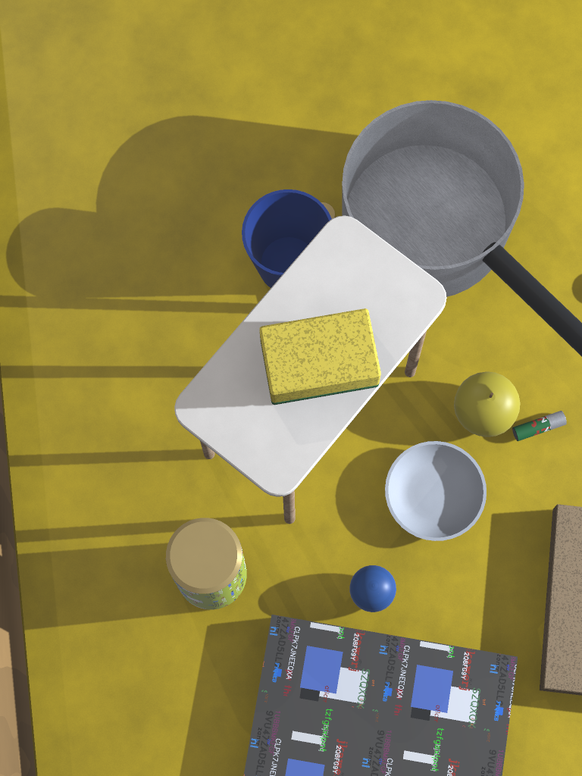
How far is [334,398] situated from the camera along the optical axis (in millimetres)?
1263

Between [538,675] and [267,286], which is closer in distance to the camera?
[538,675]

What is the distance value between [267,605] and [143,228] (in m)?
0.394

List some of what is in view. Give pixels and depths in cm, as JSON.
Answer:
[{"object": "sponge", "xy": [320, 356], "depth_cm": 123.6}, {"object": "battery", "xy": [539, 426], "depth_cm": 145.6}]

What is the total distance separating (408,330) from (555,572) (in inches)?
11.46

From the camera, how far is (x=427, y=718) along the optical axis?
137.6cm

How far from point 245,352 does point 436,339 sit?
28.4cm

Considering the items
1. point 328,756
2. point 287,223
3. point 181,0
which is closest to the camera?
point 328,756

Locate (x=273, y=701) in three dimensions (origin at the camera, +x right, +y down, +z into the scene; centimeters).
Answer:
(-1.6, 28.2, 138.1)

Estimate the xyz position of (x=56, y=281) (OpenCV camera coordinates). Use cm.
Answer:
(-23.1, -10.5, 151.2)

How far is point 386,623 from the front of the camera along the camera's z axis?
142.3 centimetres

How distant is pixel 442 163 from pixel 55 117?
1.293 feet

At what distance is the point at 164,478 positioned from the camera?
146.0cm

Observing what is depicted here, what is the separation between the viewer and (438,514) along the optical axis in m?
1.445

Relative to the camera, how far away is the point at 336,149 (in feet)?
5.072

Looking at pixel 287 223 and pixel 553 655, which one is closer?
pixel 553 655

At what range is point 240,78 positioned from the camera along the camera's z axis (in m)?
1.567

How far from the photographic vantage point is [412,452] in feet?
4.751
